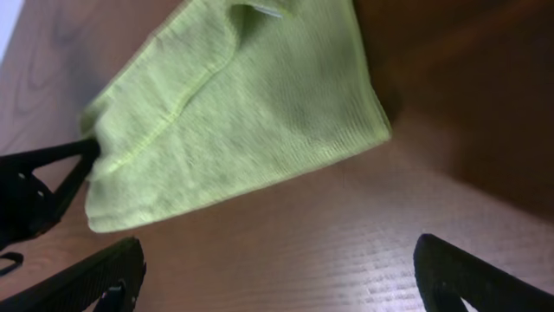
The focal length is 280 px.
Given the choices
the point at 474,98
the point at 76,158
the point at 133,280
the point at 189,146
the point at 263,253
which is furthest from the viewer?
the point at 76,158

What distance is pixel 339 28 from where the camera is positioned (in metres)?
0.14

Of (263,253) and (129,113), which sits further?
(129,113)

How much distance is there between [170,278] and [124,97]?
0.545 feet

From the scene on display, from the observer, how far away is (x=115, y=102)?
0.839 ft

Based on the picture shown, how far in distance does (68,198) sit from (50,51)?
0.22 meters

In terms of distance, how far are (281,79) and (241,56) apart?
0.03 m

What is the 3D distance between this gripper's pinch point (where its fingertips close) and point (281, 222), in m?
0.08

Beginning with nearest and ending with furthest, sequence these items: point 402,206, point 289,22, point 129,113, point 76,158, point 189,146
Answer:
1. point 402,206
2. point 289,22
3. point 189,146
4. point 129,113
5. point 76,158

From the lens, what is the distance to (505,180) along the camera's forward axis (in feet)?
0.36

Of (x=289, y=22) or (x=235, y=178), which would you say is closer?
(x=289, y=22)

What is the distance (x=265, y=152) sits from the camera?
0.557 ft

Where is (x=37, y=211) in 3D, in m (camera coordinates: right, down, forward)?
(-0.202, 0.049, 0.237)

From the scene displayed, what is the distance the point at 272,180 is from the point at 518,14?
133mm

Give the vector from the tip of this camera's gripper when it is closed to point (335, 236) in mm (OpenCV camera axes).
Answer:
(34, 10, 59)

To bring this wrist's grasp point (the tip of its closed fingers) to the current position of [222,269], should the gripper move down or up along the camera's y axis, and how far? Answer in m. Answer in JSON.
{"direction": "down", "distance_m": 0.052}

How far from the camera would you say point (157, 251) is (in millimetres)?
259

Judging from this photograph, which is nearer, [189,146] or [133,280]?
[133,280]

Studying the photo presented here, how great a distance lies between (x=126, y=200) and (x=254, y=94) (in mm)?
174

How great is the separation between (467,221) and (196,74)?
176 millimetres

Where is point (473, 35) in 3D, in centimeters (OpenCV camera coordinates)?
(7.9, -4.7, 11.0)

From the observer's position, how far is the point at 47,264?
1.494 ft

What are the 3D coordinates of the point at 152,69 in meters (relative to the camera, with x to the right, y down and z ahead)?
(-0.094, -0.065, 0.215)

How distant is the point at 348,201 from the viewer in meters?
0.15

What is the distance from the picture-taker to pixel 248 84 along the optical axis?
17.3cm

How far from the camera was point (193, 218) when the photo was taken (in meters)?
0.22

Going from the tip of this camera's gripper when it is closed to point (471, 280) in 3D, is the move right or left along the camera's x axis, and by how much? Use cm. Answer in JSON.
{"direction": "right", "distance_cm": 4.7}
